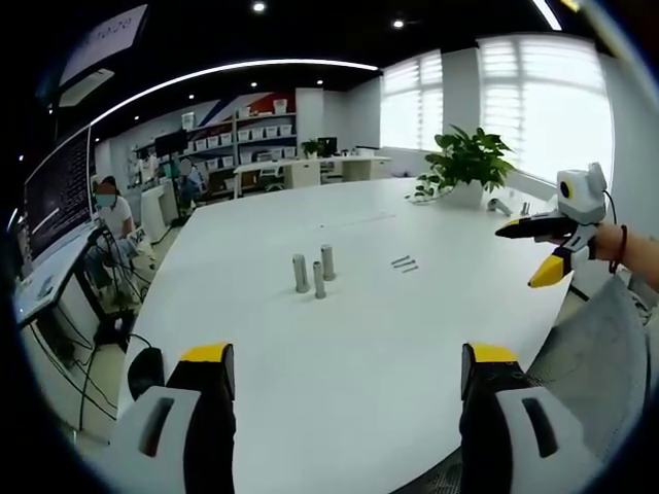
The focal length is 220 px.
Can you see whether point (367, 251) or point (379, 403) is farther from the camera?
Point (367, 251)
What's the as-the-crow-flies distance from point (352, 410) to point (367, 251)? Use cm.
35 centimeters
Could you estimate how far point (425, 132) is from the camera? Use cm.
298 centimeters
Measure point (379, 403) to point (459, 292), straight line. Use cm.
25 centimeters
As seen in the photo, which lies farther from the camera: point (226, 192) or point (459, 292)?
Point (226, 192)
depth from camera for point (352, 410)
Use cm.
18 centimeters
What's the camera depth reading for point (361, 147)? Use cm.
388 centimeters
